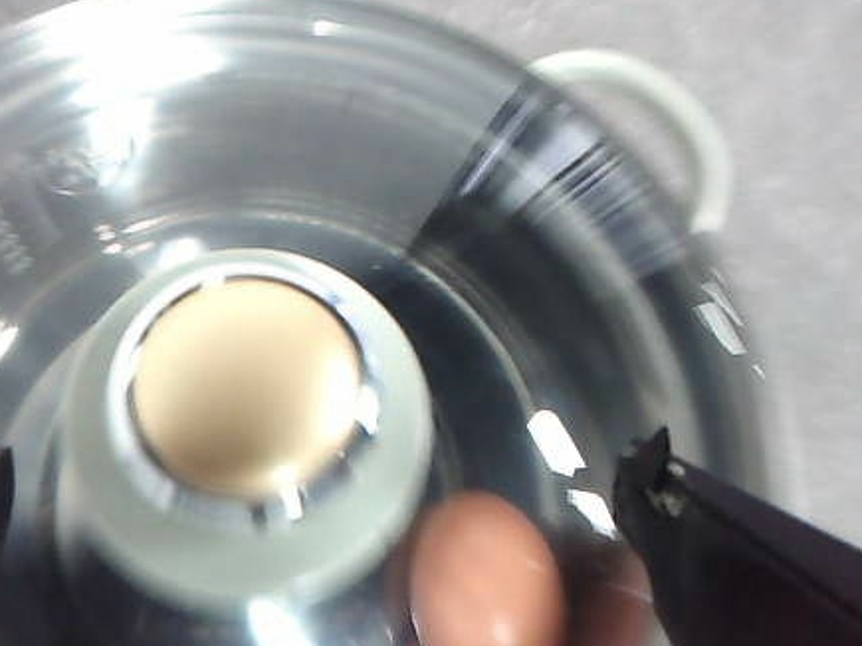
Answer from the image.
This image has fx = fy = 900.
<question>Is a small brown-orange egg visible?</question>
<answer>yes</answer>
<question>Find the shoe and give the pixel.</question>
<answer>not visible</answer>
